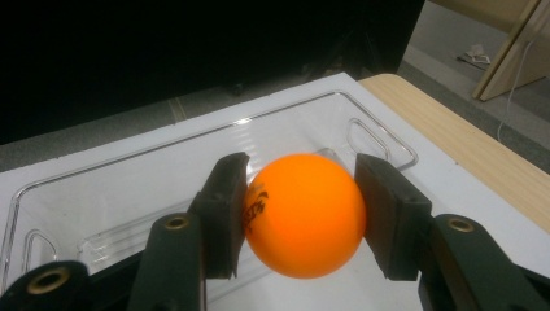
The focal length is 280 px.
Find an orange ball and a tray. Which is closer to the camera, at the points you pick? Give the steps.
Orange ball: pixel (304, 213), depth ~ 7.6 cm
Tray: pixel (84, 211), depth ~ 21.6 cm
Comparison: 7.6 < 21.6
Answer: orange ball
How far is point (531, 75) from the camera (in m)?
1.494
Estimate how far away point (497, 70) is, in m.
1.341
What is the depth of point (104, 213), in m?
0.226
